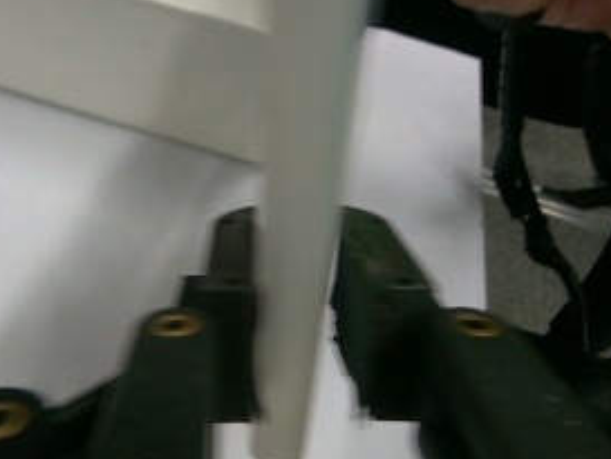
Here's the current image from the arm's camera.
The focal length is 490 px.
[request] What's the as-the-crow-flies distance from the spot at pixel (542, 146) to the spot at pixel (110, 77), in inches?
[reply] ~60.5 inches
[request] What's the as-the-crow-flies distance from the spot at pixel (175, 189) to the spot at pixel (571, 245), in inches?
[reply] ~50.2 inches
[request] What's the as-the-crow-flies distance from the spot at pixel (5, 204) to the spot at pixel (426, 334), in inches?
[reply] ~9.8 inches
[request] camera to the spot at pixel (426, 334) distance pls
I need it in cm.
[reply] 7.9 centimetres.
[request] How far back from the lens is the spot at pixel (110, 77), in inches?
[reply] 10.6 inches.
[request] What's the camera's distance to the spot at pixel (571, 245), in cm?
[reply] Around 131.2 centimetres.
